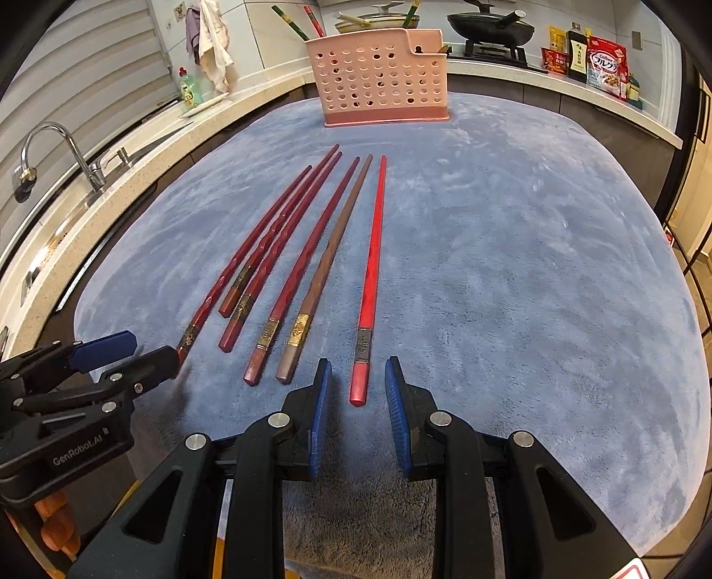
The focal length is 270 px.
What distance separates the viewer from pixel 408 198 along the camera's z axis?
210 millimetres

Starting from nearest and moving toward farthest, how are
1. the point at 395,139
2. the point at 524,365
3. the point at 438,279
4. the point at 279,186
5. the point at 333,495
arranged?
1. the point at 333,495
2. the point at 524,365
3. the point at 438,279
4. the point at 279,186
5. the point at 395,139

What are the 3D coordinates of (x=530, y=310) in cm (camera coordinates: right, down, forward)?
(9.9, 0.6, 13.6)

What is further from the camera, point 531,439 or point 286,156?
point 286,156

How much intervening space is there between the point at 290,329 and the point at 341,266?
53mm

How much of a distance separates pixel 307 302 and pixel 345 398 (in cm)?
6.0

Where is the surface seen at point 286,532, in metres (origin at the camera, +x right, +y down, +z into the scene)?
(-0.032, 0.105, 0.088)

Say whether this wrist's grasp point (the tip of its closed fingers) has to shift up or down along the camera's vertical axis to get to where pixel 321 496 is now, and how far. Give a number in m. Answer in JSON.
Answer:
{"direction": "down", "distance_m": 0.050}

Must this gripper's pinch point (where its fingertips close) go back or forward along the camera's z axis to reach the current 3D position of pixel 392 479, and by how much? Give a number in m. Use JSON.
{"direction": "back", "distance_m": 0.030}

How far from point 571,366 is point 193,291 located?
25.6 centimetres

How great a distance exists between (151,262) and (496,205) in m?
0.33

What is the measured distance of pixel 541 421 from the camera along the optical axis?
10.1cm

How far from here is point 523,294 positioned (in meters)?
0.14

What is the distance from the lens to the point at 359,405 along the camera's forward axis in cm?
12.3

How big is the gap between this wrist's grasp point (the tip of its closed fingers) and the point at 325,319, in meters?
0.04

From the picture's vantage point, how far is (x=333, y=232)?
194 millimetres

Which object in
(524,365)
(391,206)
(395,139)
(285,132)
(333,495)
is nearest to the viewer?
(333,495)

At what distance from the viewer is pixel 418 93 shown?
291mm

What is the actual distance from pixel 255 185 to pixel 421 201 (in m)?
0.18

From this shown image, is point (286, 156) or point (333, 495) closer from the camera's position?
point (333, 495)

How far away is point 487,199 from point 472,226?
4.1 cm

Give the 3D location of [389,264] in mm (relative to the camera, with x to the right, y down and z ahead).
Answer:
(20, -22, 172)

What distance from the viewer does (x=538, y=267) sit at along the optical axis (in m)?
0.15

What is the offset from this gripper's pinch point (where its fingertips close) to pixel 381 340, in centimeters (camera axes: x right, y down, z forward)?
(1.1, -1.5, 1.3)

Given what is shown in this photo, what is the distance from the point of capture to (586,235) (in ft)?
0.53

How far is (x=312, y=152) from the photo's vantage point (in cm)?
29.5
